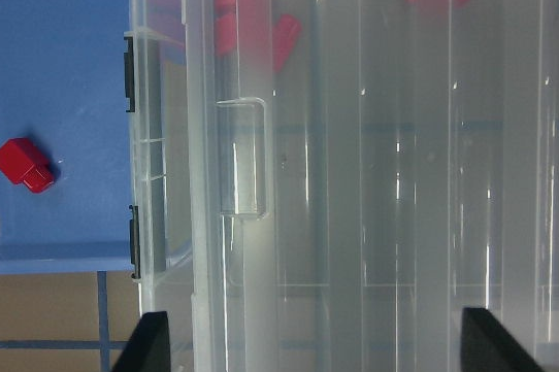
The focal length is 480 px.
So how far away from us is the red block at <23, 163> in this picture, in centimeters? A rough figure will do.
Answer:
48 cm
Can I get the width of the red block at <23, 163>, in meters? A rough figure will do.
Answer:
0.06 m
